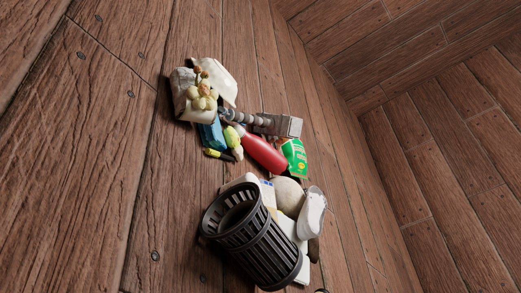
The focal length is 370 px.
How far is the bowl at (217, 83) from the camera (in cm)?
121.4
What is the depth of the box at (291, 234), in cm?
112.5
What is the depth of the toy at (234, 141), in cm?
115.0
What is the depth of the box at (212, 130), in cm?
111.1
